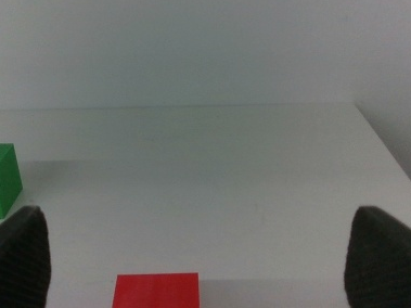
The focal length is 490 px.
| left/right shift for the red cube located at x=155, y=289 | 0.017 m to the left. |
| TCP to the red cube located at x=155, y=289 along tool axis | 0.136 m. |
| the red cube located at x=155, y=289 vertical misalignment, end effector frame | 0.129 m down. |
